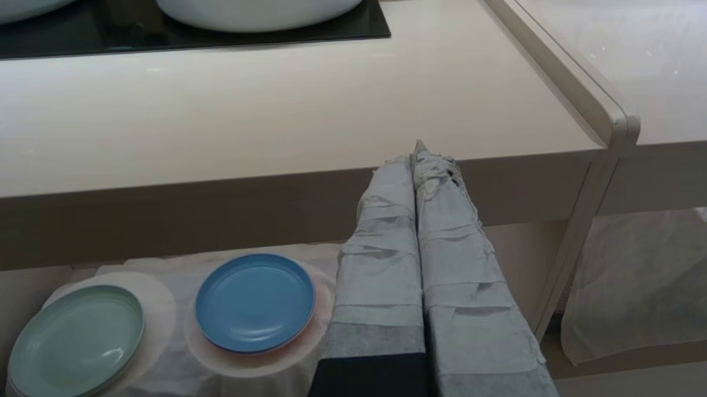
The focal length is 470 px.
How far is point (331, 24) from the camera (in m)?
0.642
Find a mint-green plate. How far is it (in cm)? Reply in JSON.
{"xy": [77, 342], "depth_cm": 72.6}
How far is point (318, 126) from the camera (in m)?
0.457
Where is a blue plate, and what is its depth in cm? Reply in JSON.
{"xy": [255, 303], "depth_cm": 77.7}
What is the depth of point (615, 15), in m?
0.678
